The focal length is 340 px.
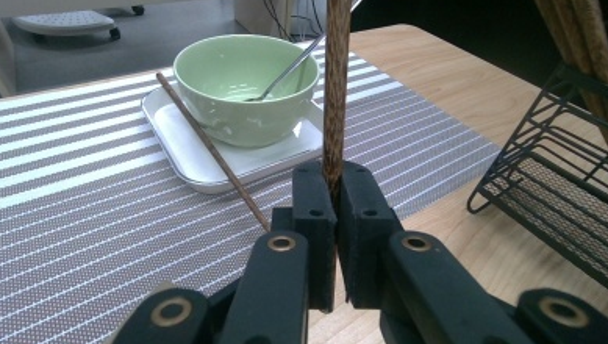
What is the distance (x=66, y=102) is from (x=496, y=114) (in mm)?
466

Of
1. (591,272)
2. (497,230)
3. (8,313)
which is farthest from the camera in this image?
(497,230)

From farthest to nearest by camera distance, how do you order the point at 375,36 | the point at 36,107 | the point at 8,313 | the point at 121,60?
1. the point at 121,60
2. the point at 375,36
3. the point at 36,107
4. the point at 8,313

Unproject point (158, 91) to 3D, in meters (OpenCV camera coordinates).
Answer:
(-0.144, -0.080, 0.330)

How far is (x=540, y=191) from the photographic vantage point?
298mm

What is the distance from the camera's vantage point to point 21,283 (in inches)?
7.82

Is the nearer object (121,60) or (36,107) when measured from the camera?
(36,107)

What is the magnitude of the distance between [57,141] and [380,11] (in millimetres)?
1282

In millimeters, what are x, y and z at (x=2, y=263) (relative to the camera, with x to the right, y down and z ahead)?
(-190, 58, 207)

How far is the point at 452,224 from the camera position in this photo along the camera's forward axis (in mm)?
270

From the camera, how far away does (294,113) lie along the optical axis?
0.905ft

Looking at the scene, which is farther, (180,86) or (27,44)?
(27,44)

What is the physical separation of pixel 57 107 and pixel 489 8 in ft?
3.49

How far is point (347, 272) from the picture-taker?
0.08 m

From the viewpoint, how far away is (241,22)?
6.349ft

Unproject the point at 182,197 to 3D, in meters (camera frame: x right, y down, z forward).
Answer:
(-0.094, 0.020, 0.259)

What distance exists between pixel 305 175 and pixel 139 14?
7.281ft

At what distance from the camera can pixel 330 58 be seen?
9.0 cm

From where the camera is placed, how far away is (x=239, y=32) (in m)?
1.87

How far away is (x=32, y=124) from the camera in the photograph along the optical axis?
0.30 meters

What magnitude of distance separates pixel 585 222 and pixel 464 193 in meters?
0.09

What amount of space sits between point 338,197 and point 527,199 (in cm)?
25.6
